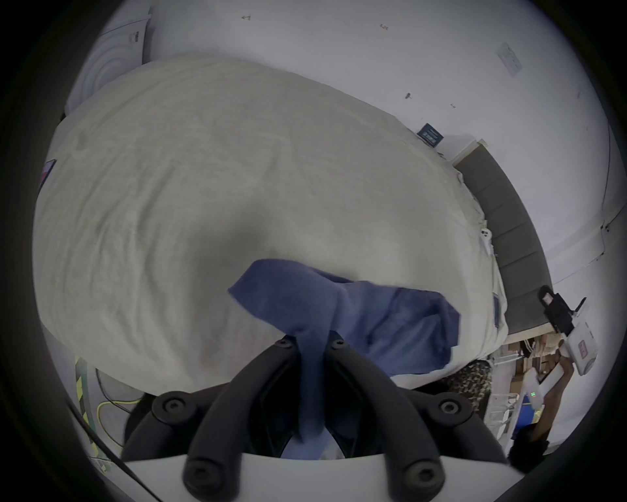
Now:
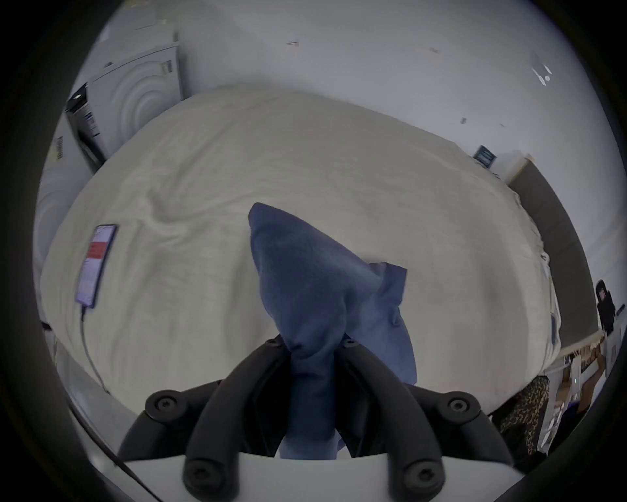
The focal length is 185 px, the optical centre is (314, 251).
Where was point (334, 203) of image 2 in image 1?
[193, 127]
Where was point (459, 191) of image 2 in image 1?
[366, 140]
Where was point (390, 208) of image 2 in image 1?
[248, 131]
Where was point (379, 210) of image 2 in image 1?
[234, 132]
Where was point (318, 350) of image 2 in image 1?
on the gripper
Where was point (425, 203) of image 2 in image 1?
[300, 134]
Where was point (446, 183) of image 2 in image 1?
[349, 130]
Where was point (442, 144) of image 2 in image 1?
[375, 112]
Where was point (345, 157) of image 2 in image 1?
[230, 99]
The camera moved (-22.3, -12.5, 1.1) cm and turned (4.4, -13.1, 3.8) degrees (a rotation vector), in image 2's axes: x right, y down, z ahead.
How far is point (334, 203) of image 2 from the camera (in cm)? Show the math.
In image 1: (193, 127)
Lens distortion: too large to triangulate
Depth by eye ≈ 31.7 cm
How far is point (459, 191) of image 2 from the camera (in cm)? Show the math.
In image 1: (366, 140)
Lens distortion: too large to triangulate
Depth by eye ≈ 45.9 cm
